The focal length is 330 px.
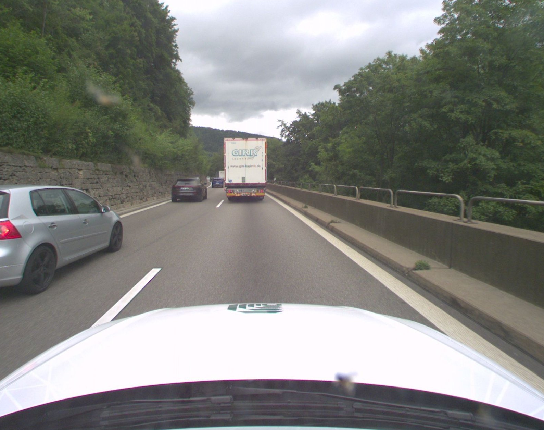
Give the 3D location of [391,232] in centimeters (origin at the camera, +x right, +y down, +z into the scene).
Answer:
(258, 35, 755)

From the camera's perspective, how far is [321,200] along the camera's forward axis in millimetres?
14201

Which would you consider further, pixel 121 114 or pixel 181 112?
pixel 181 112

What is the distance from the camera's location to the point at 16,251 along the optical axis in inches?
152

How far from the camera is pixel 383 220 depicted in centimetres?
789

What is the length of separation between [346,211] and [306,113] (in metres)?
51.6

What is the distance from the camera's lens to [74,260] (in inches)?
209

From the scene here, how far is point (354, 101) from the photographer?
19010mm

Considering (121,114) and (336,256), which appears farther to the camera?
(121,114)

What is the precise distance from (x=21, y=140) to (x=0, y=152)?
111cm

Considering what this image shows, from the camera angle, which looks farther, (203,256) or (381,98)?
(381,98)

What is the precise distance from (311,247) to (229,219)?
5.56 meters

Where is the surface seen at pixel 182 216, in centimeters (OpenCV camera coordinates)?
(-370, 4, 1341)

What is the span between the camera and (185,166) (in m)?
37.6

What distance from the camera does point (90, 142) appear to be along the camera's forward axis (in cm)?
1368

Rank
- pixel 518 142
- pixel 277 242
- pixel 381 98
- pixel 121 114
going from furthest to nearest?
1. pixel 381 98
2. pixel 121 114
3. pixel 518 142
4. pixel 277 242

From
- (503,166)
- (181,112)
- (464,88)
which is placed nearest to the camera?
(503,166)

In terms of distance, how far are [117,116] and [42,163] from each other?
22.0 ft

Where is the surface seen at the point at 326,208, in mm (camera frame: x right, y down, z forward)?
(2097, -270, 13374)

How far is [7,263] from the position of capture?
149 inches

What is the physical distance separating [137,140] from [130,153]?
38.1 inches

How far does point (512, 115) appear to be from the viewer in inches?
520

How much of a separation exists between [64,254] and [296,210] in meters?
11.6
